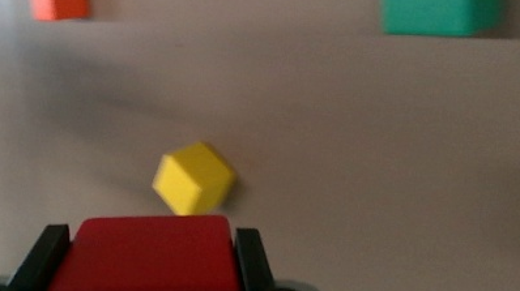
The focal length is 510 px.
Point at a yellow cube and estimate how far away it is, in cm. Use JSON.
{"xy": [195, 179], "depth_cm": 46.7}
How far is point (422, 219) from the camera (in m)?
0.363
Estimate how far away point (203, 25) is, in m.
0.490
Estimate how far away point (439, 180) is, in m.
0.348
